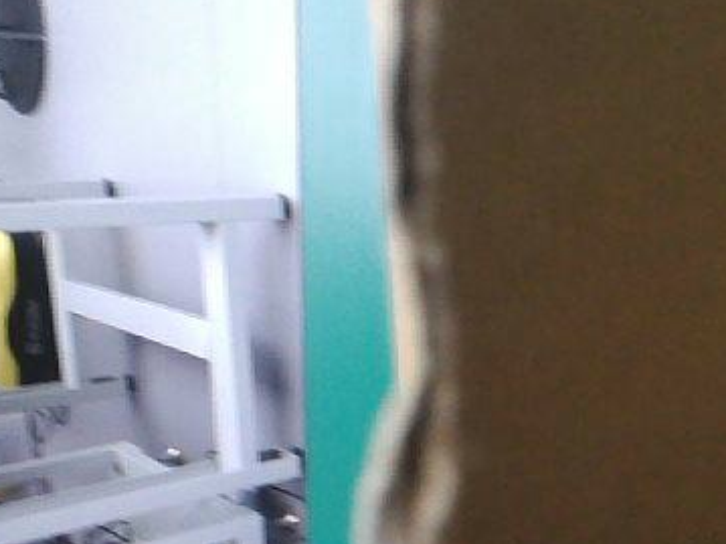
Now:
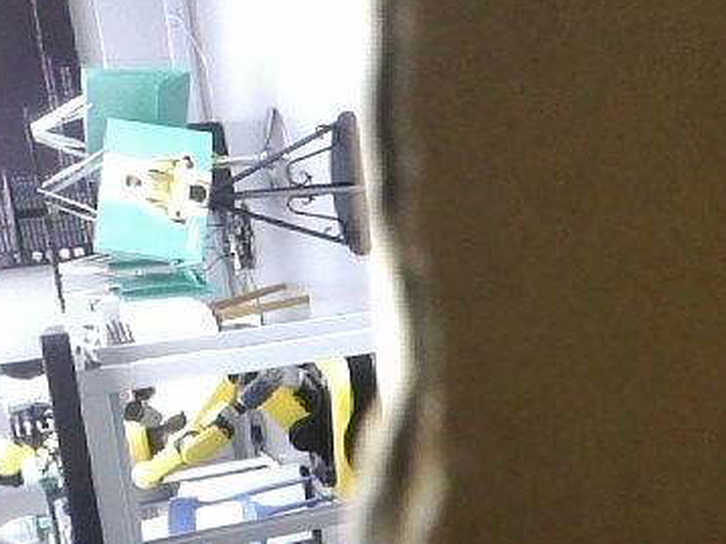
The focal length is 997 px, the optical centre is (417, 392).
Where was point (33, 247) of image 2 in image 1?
out of view
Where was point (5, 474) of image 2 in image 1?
out of view
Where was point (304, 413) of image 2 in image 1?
out of view
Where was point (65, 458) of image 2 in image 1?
out of view
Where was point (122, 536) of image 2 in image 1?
out of view
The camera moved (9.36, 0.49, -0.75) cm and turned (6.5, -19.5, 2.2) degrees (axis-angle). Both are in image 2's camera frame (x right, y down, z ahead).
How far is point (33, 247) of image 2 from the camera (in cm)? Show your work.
Same point in image 1: out of view, so can't triangulate
Depth by eye ≈ 453.5 cm
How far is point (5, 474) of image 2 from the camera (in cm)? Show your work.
Same point in image 1: out of view, so can't triangulate
Depth by eye ≈ 397.7 cm
